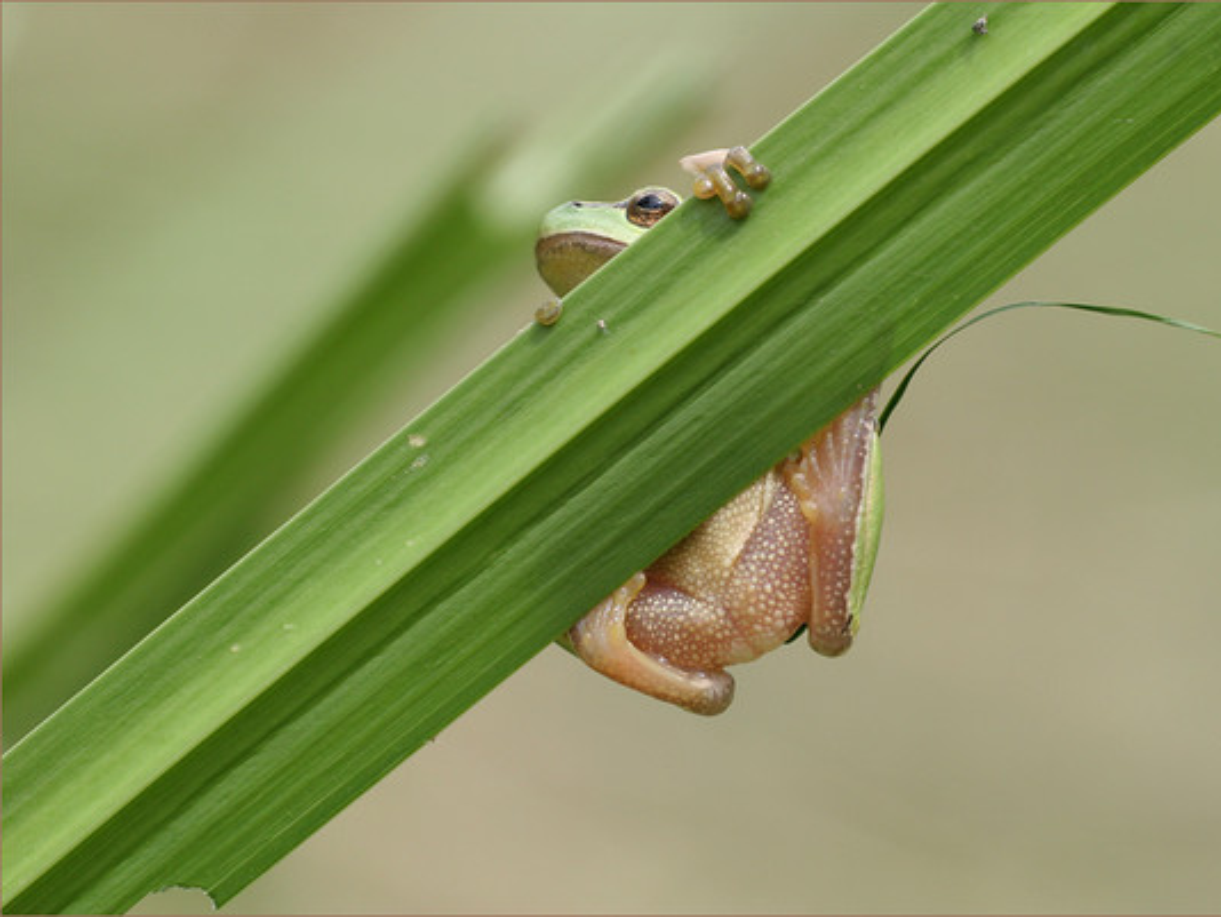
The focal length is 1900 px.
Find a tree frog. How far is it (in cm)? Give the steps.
Location: (751, 536)
Edge pixels: (682, 161), (728, 705)
Apparent size = √((728 − 682)² + (705 − 161)²) = 546 px
Actual size ≈ 3.6 cm
Distance = focal length × actual size ÷ apparent size = 1900 × 3.6 ÷ 546 = 12.5 cm
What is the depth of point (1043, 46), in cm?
10.2
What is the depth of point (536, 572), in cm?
10.7
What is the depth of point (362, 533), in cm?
10.5
